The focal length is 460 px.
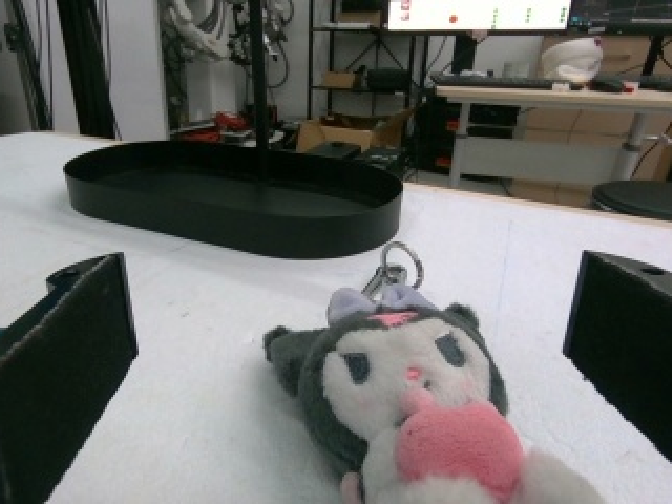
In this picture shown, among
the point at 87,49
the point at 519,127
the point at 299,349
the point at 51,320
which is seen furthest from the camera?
the point at 519,127

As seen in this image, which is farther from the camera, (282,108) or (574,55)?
(282,108)

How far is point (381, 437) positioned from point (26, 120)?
241.1 cm

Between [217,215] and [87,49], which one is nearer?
[217,215]

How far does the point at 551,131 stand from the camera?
207.8 cm

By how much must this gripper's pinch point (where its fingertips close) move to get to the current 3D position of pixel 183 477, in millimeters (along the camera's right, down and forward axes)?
(-49, 67, 31)

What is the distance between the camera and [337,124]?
9.691 ft

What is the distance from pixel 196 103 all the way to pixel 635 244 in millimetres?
3024

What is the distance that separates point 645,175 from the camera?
1891 mm

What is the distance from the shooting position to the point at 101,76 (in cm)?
132.2

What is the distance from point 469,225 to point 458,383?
25.6 cm

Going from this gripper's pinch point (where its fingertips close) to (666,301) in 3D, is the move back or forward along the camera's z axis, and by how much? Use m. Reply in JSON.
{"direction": "back", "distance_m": 0.039}

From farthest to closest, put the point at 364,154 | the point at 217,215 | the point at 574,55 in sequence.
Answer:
the point at 364,154 > the point at 574,55 > the point at 217,215

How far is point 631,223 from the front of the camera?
38.4 centimetres

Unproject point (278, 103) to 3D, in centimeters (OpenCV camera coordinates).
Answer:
(-43.6, -110.3, 337.4)

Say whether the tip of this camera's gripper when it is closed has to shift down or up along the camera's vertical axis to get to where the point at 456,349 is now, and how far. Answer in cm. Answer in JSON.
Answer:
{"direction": "down", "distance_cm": 2.3}

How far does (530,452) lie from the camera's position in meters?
0.10

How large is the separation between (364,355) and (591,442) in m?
0.10

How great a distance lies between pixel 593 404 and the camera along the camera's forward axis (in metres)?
0.18

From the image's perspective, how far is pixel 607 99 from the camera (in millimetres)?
1227

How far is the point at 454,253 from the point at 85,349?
10.75 inches

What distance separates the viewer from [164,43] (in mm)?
2704

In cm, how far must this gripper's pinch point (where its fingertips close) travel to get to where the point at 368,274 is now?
16.7

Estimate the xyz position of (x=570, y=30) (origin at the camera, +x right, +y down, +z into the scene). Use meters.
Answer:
(0.764, -0.728, 1.553)

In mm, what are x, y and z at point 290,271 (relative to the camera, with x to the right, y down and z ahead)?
(-28, 12, 275)

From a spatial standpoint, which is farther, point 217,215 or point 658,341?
point 217,215
